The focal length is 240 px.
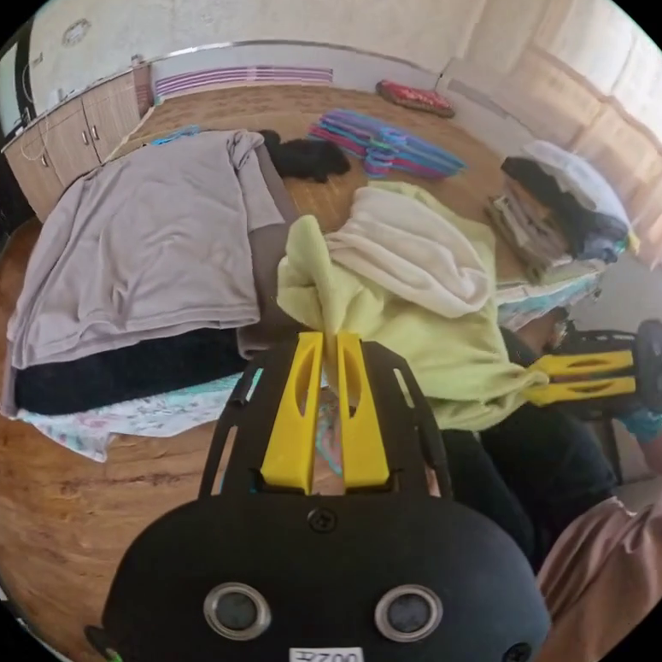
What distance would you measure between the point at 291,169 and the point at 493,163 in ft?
4.389

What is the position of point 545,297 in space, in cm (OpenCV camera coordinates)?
(65.9, -10.2, 56.4)

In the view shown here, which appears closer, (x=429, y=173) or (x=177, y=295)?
(x=177, y=295)

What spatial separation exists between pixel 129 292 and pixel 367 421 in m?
0.354

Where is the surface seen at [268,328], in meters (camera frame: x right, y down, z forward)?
(-0.079, -0.003, 0.299)

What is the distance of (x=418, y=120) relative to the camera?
1156 mm

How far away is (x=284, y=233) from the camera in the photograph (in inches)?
14.82

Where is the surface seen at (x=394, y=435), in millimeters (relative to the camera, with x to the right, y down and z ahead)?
(20, 33, 71)

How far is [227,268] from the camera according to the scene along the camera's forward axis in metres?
0.307

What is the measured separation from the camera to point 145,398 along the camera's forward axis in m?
0.279

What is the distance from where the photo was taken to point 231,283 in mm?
299

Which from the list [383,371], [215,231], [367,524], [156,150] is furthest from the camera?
[156,150]

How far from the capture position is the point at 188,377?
0.285m

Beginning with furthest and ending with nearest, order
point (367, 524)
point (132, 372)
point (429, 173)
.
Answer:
1. point (429, 173)
2. point (132, 372)
3. point (367, 524)

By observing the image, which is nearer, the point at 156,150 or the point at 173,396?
the point at 173,396

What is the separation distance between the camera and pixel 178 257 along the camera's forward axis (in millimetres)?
305

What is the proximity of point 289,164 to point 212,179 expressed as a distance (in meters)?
0.190

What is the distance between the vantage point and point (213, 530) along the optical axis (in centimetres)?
4.2

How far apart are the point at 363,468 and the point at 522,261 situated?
0.790 meters

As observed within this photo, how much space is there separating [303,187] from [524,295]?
61.1cm

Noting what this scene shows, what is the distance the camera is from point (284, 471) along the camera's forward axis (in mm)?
62

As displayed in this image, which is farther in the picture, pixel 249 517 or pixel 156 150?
pixel 156 150

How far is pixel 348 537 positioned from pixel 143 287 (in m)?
0.370
